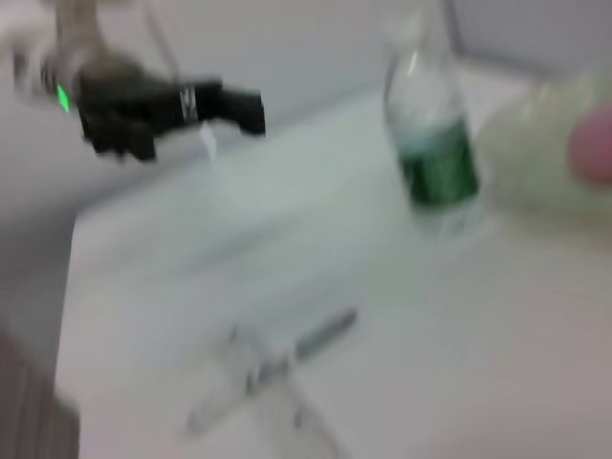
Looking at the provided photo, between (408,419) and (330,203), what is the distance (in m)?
0.30

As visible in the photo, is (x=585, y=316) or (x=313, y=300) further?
(x=313, y=300)

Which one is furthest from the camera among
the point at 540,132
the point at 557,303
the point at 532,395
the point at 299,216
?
the point at 299,216

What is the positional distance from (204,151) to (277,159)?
0.479ft

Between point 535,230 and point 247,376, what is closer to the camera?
point 247,376

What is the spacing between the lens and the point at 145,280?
570mm

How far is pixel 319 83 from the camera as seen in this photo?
2.762 ft

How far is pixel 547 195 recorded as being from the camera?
0.44 meters

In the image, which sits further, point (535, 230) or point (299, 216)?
point (299, 216)

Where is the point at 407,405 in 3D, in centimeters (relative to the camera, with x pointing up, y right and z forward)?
(-10.1, 5.5, 33.6)

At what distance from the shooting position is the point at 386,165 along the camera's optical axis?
622 millimetres

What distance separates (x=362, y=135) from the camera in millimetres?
722

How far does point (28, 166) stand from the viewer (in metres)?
0.77

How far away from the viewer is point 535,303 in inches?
14.72

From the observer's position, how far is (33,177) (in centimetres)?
78.2

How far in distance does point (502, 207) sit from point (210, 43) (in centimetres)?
47.8

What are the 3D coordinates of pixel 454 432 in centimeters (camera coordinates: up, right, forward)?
(-10.8, 7.6, 31.2)

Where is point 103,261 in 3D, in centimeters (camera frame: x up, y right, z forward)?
(-3.4, -22.9, 64.1)

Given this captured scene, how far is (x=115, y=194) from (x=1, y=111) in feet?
0.57

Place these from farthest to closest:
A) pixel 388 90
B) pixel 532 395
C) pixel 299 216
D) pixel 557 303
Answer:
pixel 299 216 → pixel 388 90 → pixel 557 303 → pixel 532 395

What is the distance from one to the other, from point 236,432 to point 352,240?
20.8 centimetres

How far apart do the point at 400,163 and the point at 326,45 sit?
0.43 metres

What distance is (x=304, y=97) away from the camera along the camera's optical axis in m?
0.84
